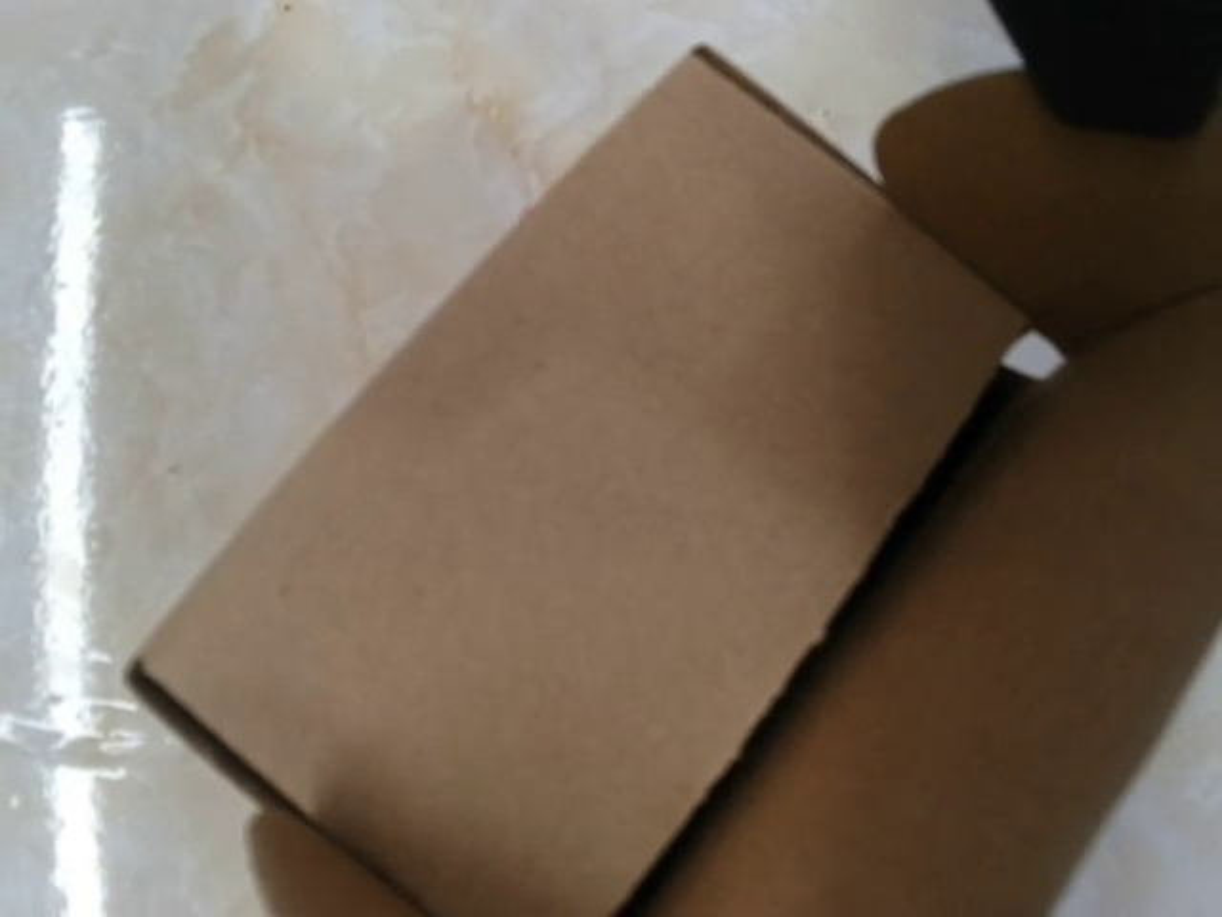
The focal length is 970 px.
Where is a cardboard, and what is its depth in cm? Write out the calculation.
Pixel: (524, 602)
Opposite edges: (404, 353), (797, 666)
Size in the image = √((797 − 404)² + (666 − 353)²) = 502 px
True size ≈ 5.6 cm
Depth = focal length × true size / size in the image = 970 × 5.6 / 502 = 10.8 cm
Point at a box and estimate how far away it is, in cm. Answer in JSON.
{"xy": [694, 587], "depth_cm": 10.7}
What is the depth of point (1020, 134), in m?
0.094
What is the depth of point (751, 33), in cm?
24.7
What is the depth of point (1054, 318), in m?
0.115
